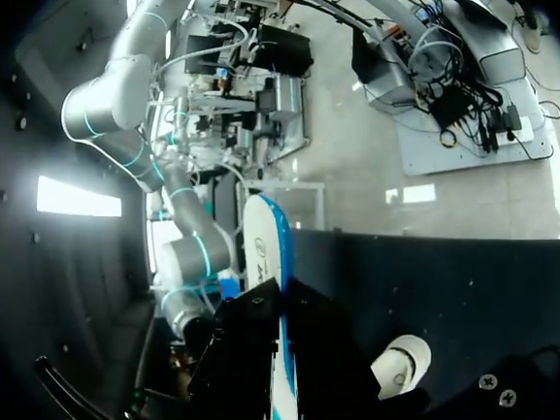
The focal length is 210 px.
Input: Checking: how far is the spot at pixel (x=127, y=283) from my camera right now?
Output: 372.2 cm from the camera.
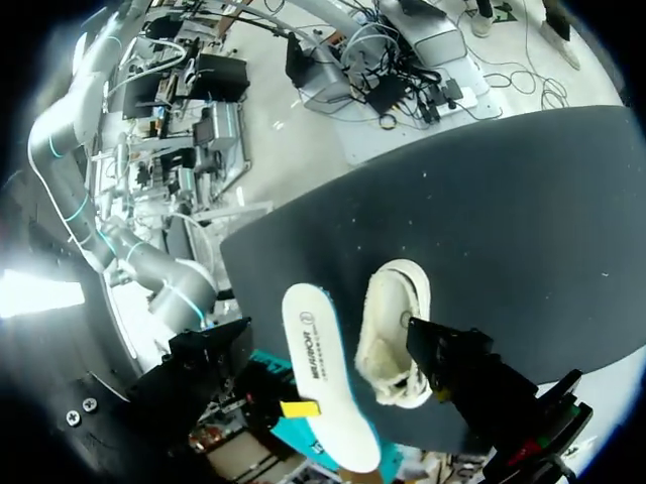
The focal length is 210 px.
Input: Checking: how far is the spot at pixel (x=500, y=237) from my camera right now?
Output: 19.0 cm from the camera.
